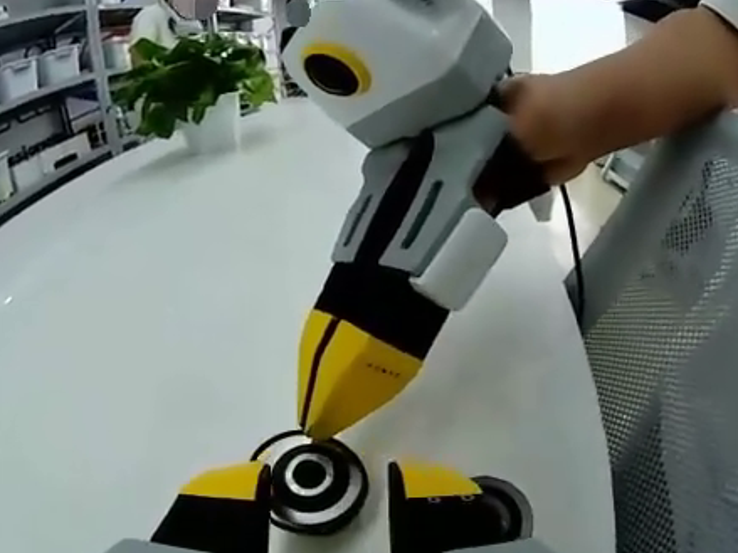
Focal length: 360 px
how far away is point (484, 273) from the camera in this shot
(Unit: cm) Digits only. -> 10.8
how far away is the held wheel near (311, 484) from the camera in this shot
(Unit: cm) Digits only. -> 11.9
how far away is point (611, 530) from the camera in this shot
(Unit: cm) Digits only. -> 10.2
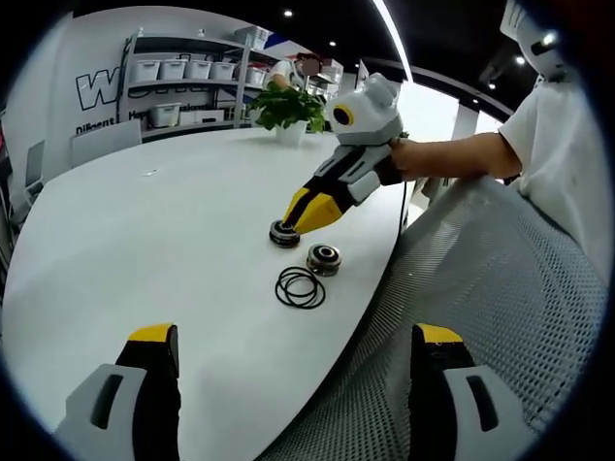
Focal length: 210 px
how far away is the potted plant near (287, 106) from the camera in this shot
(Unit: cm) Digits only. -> 78.7
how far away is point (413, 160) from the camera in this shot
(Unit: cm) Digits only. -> 23.4
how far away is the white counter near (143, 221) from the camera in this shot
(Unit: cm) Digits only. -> 25.6
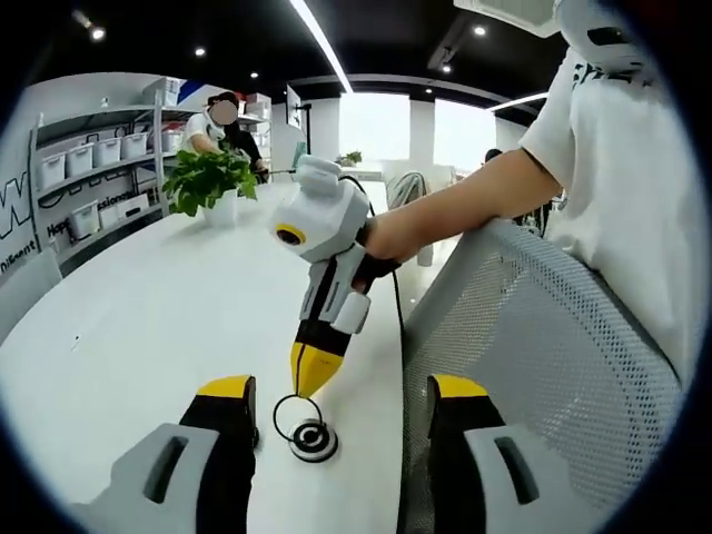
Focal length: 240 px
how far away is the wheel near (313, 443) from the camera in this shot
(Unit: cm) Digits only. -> 16.0
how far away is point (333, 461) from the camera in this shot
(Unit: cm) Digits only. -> 15.9
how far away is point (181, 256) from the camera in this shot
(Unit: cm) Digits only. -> 52.3
